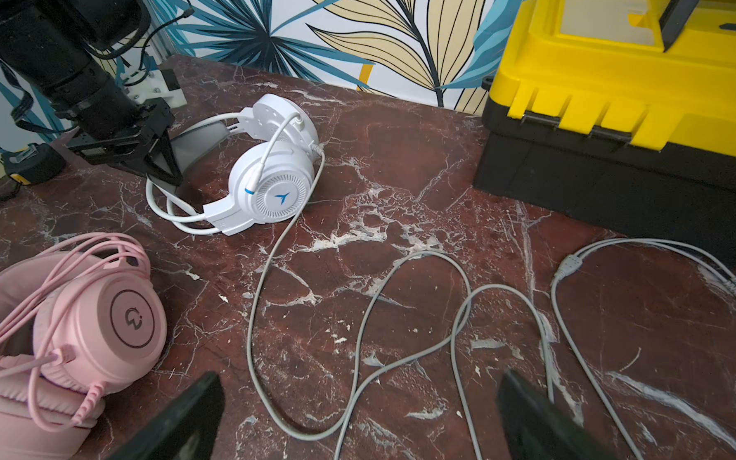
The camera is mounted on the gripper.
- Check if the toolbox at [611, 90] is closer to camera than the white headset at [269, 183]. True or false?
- True
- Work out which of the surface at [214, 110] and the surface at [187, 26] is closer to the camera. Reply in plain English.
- Of the surface at [214, 110] and the surface at [187, 26], the lower depth value goes to the surface at [214, 110].
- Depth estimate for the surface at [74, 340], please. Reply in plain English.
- Relative to the camera, the surface at [74, 340] sits at a depth of 202 millimetres.
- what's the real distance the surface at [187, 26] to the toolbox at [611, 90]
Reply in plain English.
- A string stretched from the surface at [187, 26] to the toolbox at [611, 90] would measure 764 millimetres.
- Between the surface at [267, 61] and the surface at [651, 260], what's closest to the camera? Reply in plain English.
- Weighing the surface at [267, 61] against the surface at [651, 260] for camera distance, the nearer is the surface at [651, 260].
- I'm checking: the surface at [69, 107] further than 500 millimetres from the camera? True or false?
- False
